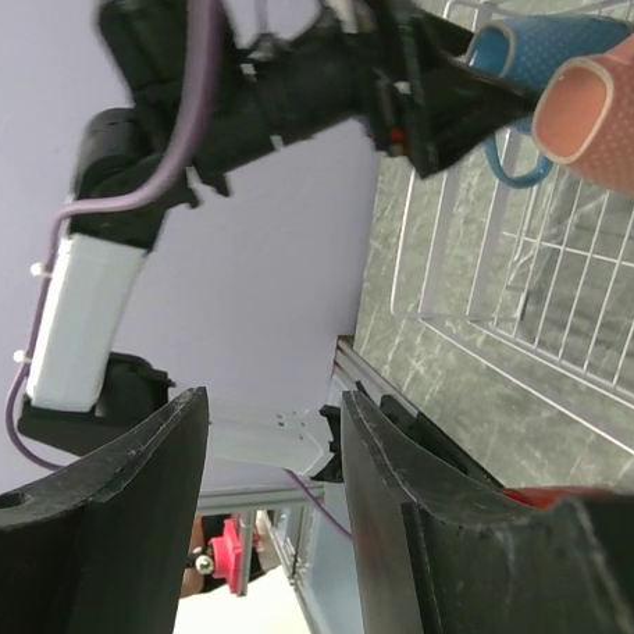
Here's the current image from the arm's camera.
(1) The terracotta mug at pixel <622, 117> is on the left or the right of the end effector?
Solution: right
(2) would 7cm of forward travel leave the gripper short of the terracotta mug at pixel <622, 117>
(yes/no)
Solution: yes
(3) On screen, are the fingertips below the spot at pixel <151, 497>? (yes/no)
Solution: no
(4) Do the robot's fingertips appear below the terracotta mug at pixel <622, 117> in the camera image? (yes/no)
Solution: yes
